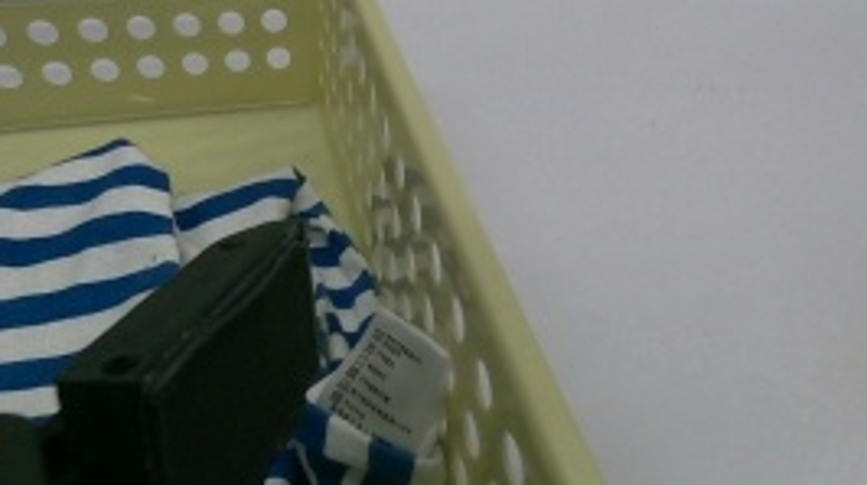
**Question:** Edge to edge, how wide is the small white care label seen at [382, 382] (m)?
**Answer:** 0.024 m

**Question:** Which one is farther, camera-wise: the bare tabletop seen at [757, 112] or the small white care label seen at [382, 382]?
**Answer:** The bare tabletop

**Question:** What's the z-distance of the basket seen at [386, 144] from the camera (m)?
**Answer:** 0.177 m

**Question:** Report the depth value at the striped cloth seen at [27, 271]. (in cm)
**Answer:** 18.1 cm

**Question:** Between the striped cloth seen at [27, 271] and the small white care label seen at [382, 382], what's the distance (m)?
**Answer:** 0.106 m

